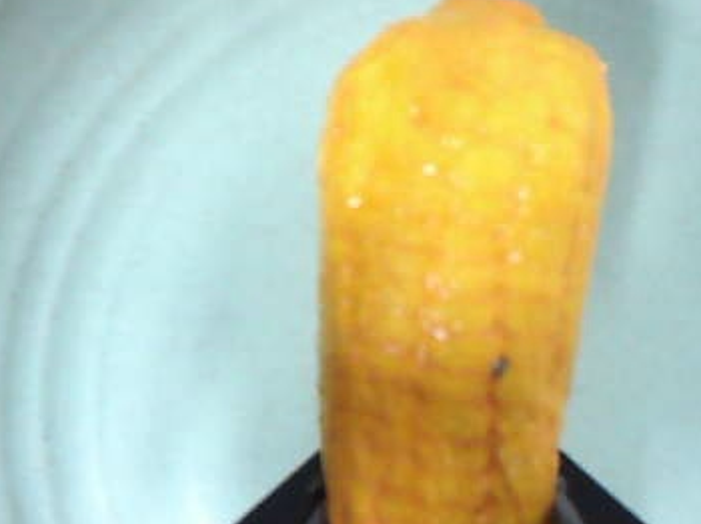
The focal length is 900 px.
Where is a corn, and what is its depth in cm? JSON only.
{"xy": [465, 149], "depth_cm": 9.9}
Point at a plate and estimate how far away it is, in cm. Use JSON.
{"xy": [69, 363], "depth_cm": 15.5}
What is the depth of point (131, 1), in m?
0.14
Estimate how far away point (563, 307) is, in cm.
10.6
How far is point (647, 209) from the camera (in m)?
0.16
